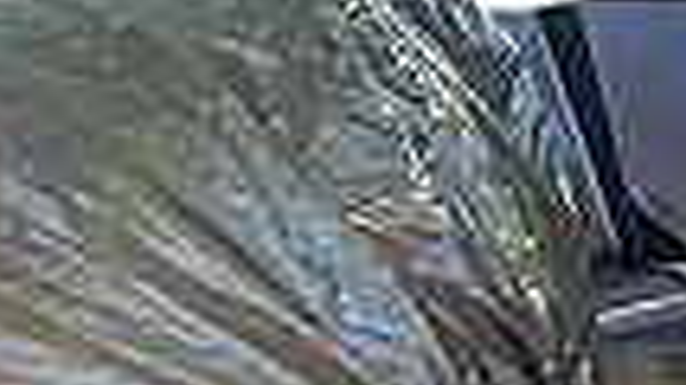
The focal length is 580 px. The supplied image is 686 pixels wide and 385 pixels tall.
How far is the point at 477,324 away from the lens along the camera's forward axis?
135 millimetres

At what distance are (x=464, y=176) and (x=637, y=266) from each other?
38.9 centimetres

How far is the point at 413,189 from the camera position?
14.7 centimetres

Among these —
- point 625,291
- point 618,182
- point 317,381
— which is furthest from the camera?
point 618,182

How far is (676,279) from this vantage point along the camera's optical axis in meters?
0.39

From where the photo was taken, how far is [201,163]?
0.16 meters

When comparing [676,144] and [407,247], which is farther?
[676,144]

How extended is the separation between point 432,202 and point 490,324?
0.109ft

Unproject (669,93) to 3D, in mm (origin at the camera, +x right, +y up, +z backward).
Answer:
(290, 88, -512)

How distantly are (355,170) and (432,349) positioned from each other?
0.05m

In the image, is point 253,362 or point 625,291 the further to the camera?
point 625,291

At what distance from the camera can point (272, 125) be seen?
0.495 feet

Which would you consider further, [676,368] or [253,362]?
[676,368]

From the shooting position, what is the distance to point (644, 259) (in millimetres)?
472

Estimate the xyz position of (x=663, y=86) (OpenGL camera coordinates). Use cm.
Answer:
(28.4, 9.3, -51.1)

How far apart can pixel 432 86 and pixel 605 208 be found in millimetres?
383

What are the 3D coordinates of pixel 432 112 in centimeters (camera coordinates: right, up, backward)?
(2.5, 2.2, -16.4)

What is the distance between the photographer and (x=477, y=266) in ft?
0.47

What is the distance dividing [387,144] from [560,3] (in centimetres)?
44.6

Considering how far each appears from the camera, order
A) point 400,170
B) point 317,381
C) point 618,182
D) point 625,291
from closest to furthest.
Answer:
point 317,381, point 400,170, point 625,291, point 618,182

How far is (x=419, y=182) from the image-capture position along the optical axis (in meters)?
0.15

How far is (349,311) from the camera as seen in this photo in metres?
0.13
